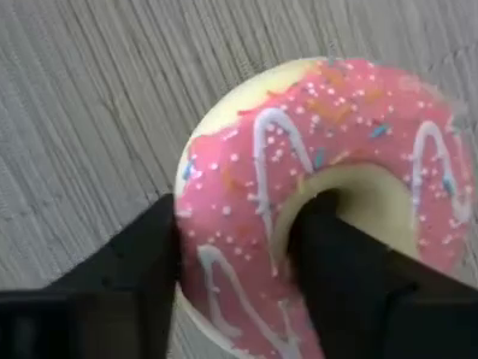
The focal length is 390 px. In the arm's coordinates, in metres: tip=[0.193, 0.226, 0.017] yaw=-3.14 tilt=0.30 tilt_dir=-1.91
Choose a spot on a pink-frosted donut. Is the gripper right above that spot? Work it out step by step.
Pink-frosted donut: at (326, 182)
Going straight down, the gripper lands at: (240, 216)
Gap right in the picture ≈ 0.018 m
Gap up in the picture ≈ 0.012 m
Picture right, in the arm's axes = (cos(yaw), sin(yaw)) = (cos(-3.14), sin(-3.14)) = (-1.000, -0.002)
Picture up, in the arm's axes = (-sin(yaw), cos(yaw)) = (0.002, -1.000)
Move = gap right × picture right + gap up × picture up = 0.018 × (-1.000, -0.002) + 0.012 × (0.002, -1.000) = (-0.018, -0.012) m
Goal = tip + move = (0.193, 0.226) + (-0.018, -0.012) = (0.175, 0.214) m
Length of the move = √((-0.018)² + (-0.012)²) = 0.022 m
Lined up (within 0.02 m)? 0.022 ≥ 0.02, so no
